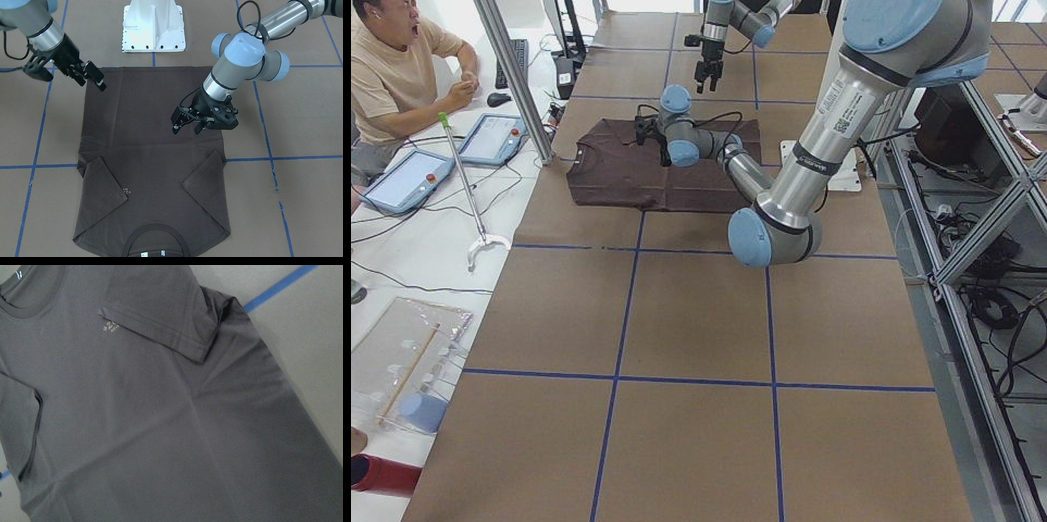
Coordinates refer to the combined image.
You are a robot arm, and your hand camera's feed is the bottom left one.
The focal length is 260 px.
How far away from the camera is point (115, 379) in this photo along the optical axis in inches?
14.73

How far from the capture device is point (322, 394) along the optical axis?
0.265 metres

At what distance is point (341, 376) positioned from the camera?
25.7 cm

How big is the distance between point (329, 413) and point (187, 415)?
0.154m

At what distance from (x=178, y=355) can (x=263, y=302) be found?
0.113 meters

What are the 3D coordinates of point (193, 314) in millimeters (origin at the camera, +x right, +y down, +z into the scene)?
(26, -93, 308)

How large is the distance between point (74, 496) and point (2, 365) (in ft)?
0.885

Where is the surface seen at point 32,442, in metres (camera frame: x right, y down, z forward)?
(-0.240, 0.085, 0.461)

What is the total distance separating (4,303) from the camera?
0.468 m

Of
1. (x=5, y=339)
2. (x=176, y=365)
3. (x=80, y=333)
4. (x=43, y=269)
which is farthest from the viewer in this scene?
(x=5, y=339)

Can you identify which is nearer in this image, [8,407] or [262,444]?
[262,444]

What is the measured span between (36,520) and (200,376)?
1.299 feet

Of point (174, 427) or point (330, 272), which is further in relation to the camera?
point (174, 427)

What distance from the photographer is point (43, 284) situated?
0.426m

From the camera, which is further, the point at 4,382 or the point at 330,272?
the point at 4,382

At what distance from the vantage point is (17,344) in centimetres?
46.2

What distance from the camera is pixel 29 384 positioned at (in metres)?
0.456

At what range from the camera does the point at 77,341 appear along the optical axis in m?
0.401

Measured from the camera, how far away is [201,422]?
0.322 meters

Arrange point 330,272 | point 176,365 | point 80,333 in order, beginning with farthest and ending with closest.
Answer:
1. point 80,333
2. point 176,365
3. point 330,272

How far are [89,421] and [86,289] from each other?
0.636 feet

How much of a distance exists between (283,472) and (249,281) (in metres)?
0.213

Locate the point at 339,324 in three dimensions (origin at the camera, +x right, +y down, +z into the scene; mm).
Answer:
(164, -67, 254)
